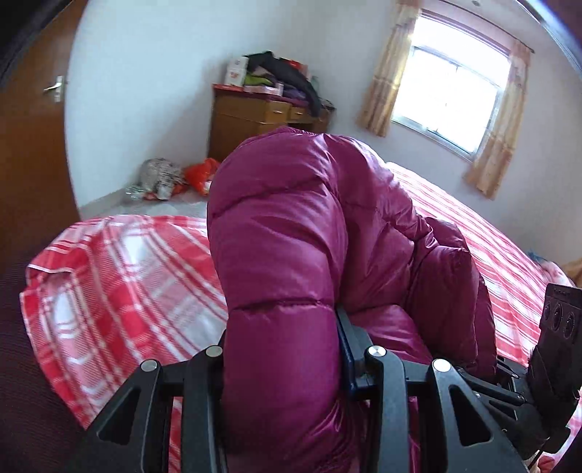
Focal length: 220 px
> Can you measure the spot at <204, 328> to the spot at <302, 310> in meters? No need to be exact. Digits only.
0.2
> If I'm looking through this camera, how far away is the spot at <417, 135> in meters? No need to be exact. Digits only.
1.9
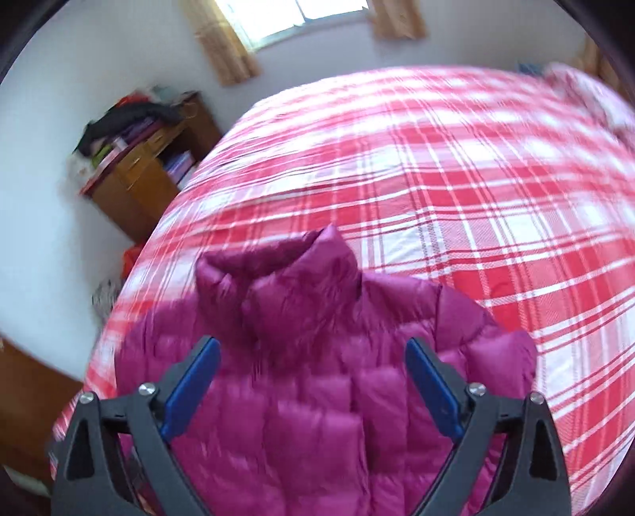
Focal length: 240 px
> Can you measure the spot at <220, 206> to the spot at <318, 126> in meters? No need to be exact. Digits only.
0.3
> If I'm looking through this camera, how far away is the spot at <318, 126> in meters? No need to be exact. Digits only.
0.6
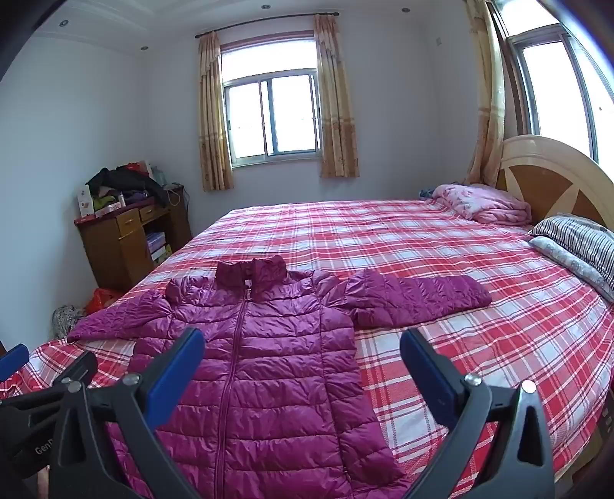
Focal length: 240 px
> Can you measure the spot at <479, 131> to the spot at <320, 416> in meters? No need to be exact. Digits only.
2.0
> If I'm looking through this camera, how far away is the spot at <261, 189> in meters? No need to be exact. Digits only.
2.5
